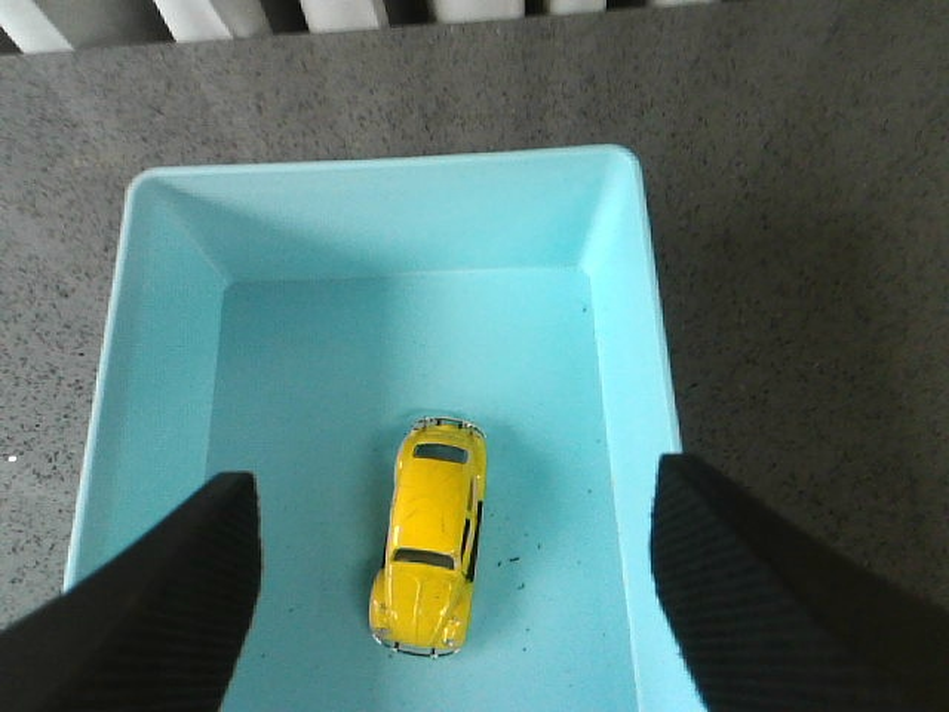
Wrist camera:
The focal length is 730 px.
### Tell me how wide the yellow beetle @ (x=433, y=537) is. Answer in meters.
0.04m.

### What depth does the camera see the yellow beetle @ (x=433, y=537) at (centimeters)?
34cm.

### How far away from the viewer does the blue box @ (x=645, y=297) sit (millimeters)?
324mm.

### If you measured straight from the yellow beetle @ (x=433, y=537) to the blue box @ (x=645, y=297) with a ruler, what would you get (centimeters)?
15cm.

